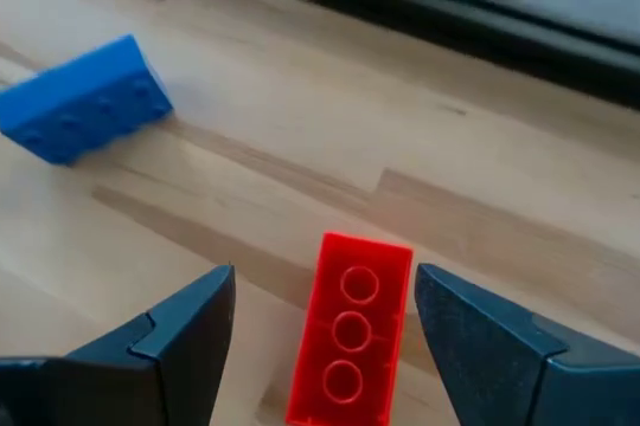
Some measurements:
1. from the fingertips, is the red block at (341,391) under 70 millimeters away
yes
2. gripper to the blue block at (87,102): go left or go right?
That's left.
3. What is the depth value of the blue block at (87,102)? [mm]
Around 158 millimeters.
